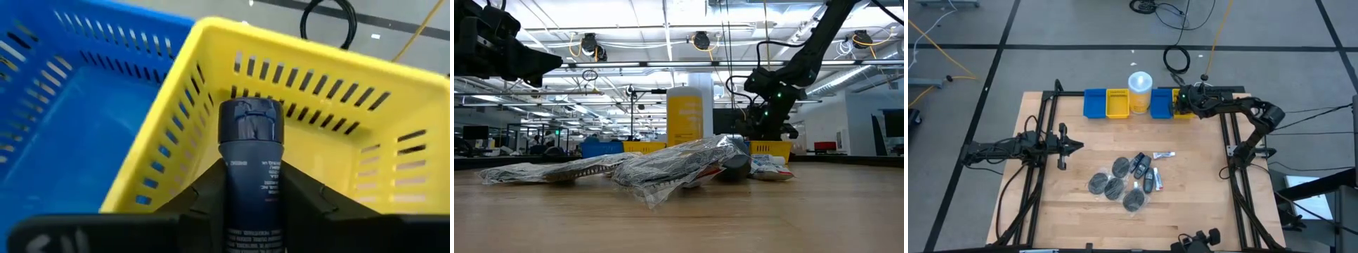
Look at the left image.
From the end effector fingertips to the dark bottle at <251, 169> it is 0.021 m.
